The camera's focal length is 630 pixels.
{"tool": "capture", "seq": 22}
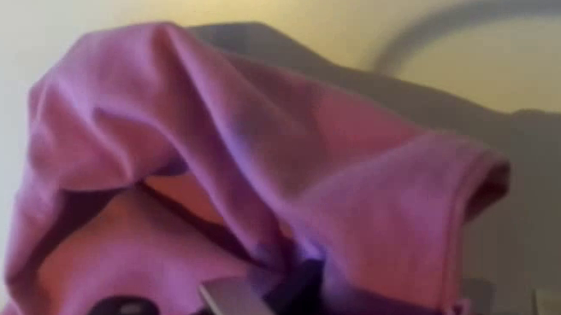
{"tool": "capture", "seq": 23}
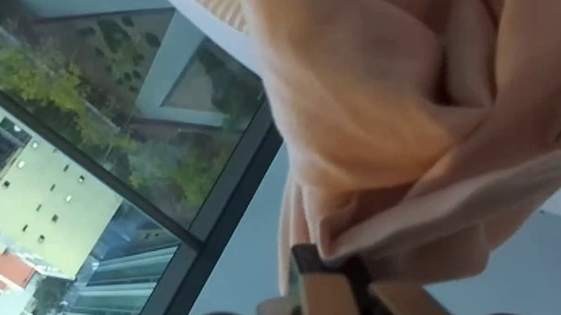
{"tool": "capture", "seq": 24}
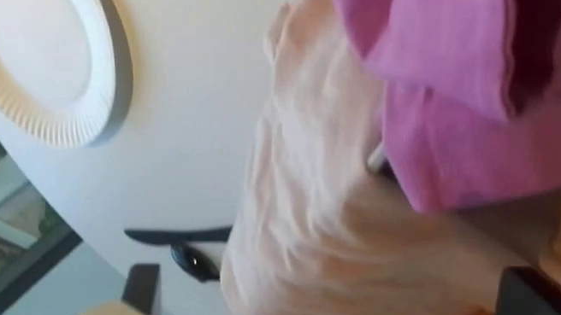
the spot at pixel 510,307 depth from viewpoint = 16.1 cm
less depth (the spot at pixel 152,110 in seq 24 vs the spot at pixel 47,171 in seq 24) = the spot at pixel 152,110 in seq 24
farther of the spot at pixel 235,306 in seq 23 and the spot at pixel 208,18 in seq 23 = the spot at pixel 235,306 in seq 23
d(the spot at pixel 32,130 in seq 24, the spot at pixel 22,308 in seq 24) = 118.2 cm
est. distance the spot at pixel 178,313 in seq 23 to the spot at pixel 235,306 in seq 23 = 21.3 cm
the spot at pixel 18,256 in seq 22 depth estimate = 17.5 cm
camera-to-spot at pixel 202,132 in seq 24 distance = 55.1 cm
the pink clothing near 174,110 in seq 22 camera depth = 15.3 cm
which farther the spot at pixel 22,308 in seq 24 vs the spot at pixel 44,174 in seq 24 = the spot at pixel 22,308 in seq 24
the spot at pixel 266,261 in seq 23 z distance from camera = 149.8 cm
